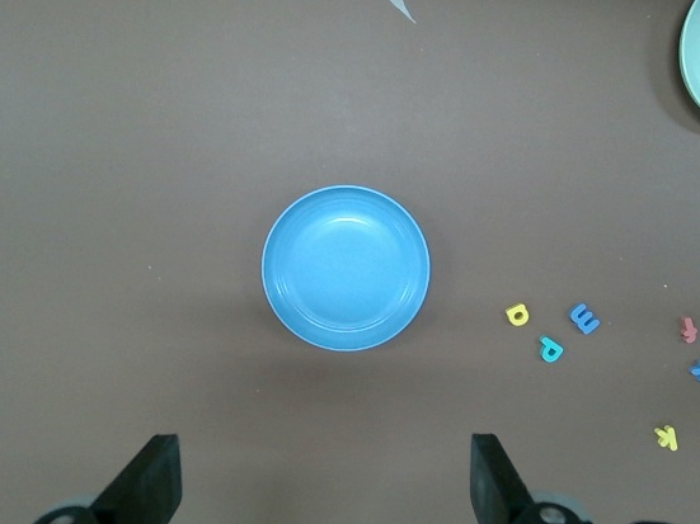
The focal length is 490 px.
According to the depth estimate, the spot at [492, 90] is 58 centimetres from the camera.
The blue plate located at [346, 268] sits 60 centimetres from the camera.
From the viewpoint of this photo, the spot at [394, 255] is 60 centimetres away.
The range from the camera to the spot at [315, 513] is 65 centimetres.
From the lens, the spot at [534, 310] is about 61 centimetres away.
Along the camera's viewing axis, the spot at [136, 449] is 64 centimetres out.
